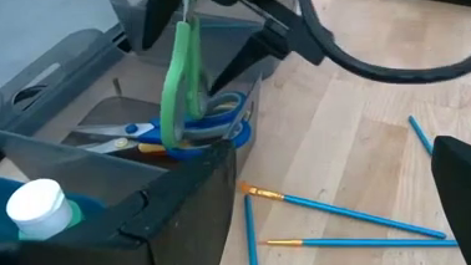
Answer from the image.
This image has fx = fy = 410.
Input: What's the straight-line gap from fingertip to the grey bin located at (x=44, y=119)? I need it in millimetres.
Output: 387 millimeters
